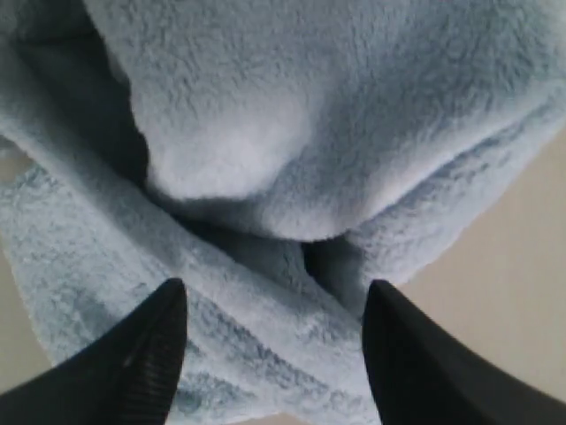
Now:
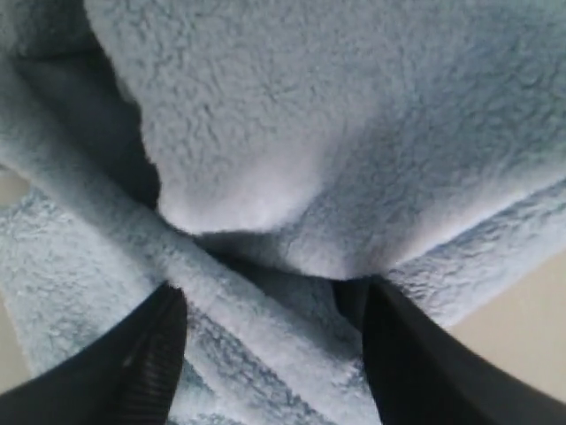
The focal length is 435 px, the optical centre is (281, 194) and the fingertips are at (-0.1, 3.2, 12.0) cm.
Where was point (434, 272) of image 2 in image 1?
[385, 231]
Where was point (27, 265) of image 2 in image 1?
[32, 234]
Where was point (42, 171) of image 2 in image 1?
[38, 143]
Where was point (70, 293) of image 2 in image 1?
[70, 262]
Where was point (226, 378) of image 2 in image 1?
[205, 336]
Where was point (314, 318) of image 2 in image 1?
[285, 277]
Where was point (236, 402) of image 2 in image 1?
[215, 357]
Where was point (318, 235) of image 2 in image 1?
[287, 201]
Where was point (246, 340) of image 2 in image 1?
[220, 303]
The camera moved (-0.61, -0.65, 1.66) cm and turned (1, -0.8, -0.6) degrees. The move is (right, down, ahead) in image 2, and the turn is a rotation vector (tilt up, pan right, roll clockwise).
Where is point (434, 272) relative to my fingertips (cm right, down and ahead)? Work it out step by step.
Same point in image 1: (385, 231)
Lens distortion: small
Corrected for the turn = (385, 231) rotated by (-1, 0.8, 0.6) degrees = (391, 240)
Disparity in x = 391 − 434 = -43 px
Pixels from centre = 391 − 281 = 110 px
Depth = (focal length × move right − pixels from centre × move ahead) / disparity = (435 × (-0.61) − 110 × 1.66) / (-43) = (-265.35 − 182.6) / (-43) = -447.95 / (-43) = 10.4 cm
Right of the camera = (x − centre x) × depth / focal length = (434 − 281) × 10.4 / 435 = 3.7 cm
Down from the camera = (y − centre y) × depth / focal length = (272 − 194) × 10.4 / 435 = 1.9 cm
Offset = (right, down, depth) − fingertips = (3.7, 1.9, 10.4) − (-0.1, 3.2, 12.0) = (3.8, -1.3, -1.6) cm
If I closed now, would that point be between the fingertips? no
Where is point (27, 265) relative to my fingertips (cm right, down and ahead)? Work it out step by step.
Same point in image 1: (32, 234)
Lens distortion: small
Corrected for the turn = (32, 234) rotated by (-1, 0.8, 0.6) degrees = (39, 239)
Disparity in y = 239 − 265 = -26 px
Pixels from centre = 239 − 194 = 45 px
Depth = (focal length × move down − pixels from centre × move ahead) / disparity = (435 × (-0.65) − 45 × 1.66) / (-26) = (-282.75 − 74.7) / (-26) = -357.45 / (-26) = 13.7 cm
Right of the camera ≈ -7.8 cm
Down from the camera ≈ 2.2 cm
Offset = (right, down, depth) − fingertips = (-7.8, 2.2, 13.7) − (-0.1, 3.2, 12.0) = (-7.7, -1.0, 1.7) cm
If I closed now, would that point be between the fingertips? no
